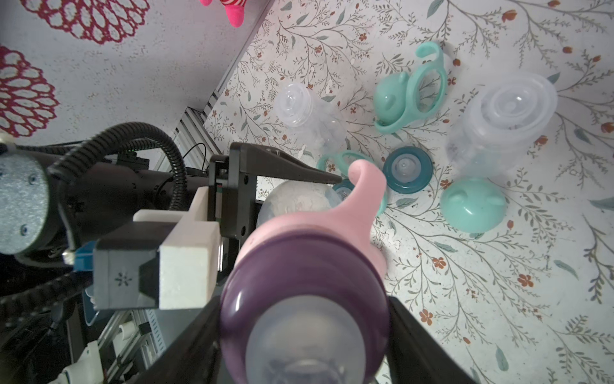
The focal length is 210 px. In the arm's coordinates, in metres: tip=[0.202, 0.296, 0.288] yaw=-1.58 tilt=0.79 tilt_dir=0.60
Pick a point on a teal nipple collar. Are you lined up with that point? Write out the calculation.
Teal nipple collar: pixel (406, 170)
Going straight down, the gripper lands at: (305, 310)
Gap right in the picture ≈ 0.027 m
Gap up in the picture ≈ 0.109 m
Picture right, in the arm's axes = (cos(yaw), sin(yaw)) = (cos(-1.58), sin(-1.58)) = (-0.009, -1.000)
Picture up, in the arm's axes = (-sin(yaw), cos(yaw)) = (1.000, -0.009)
Move = gap right × picture right + gap up × picture up = 0.027 × (-0.009, -1.000) + 0.109 × (1.000, -0.009) = (0.109, -0.028) m
New position = tip + move = (0.202, 0.296) + (0.109, -0.028) = (0.311, 0.268) m
Length of the move = √(0.109² + (-0.028)²) = 0.113 m
Lined up (within 0.02 m)? 0.113 ≥ 0.02, so no
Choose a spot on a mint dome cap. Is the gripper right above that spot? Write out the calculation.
Mint dome cap: pixel (474, 207)
Going straight down, the gripper lands at: (305, 310)
Gap right in the picture ≈ 0.096 m
Gap up in the picture ≈ 0.056 m
Picture right, in the arm's axes = (cos(yaw), sin(yaw)) = (cos(-1.58), sin(-1.58)) = (-0.009, -1.000)
Picture up, in the arm's axes = (-sin(yaw), cos(yaw)) = (1.000, -0.009)
Move = gap right × picture right + gap up × picture up = 0.096 × (-0.009, -1.000) + 0.056 × (1.000, -0.009) = (0.055, -0.097) m
New position = tip + move = (0.202, 0.296) + (0.055, -0.097) = (0.257, 0.199) m
Length of the move = √(0.055² + (-0.097)²) = 0.112 m
Lined up (within 0.02 m)? 0.112 ≥ 0.02, so no
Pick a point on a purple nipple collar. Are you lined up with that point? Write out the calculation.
Purple nipple collar: pixel (299, 276)
Going straight down, the gripper lands at: (305, 310)
Gap right in the picture ≈ 0.011 m (measured in the arm's xy plane; from this camera angle, the point appears left of the landing spot)
Gap up in the picture ≈ 0.018 m
Picture right, in the arm's axes = (cos(yaw), sin(yaw)) = (cos(-1.58), sin(-1.58)) = (-0.009, -1.000)
Picture up, in the arm's axes = (-sin(yaw), cos(yaw)) = (1.000, -0.009)
Move = gap right × picture right + gap up × picture up = 0.011 × (-0.009, -1.000) + 0.018 × (1.000, -0.009) = (0.018, -0.011) m
New position = tip + move = (0.202, 0.296) + (0.018, -0.011) = (0.220, 0.285) m
Length of the move = √(0.018² + (-0.011)²) = 0.021 m
Lined up (within 0.02 m)? 0.021 ≥ 0.02, so no
